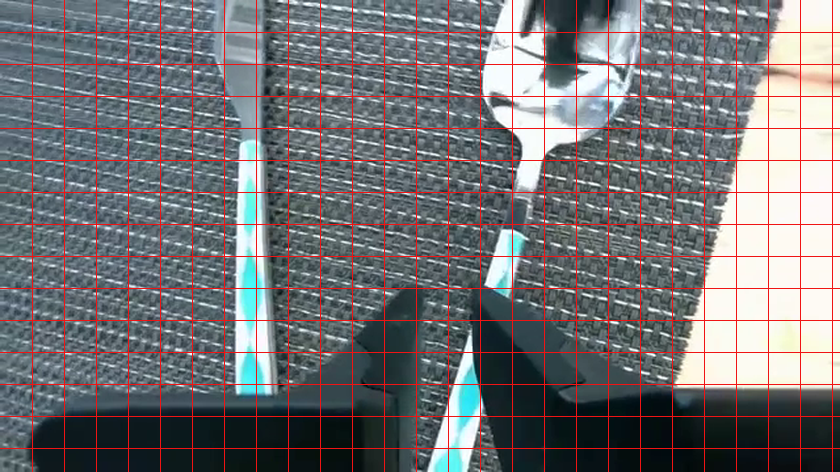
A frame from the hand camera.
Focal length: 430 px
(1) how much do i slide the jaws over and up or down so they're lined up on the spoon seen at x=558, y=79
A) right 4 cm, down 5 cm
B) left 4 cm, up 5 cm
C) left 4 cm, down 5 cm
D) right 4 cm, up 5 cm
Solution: D
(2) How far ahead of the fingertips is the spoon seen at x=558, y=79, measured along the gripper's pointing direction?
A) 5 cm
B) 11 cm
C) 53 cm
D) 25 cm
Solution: A
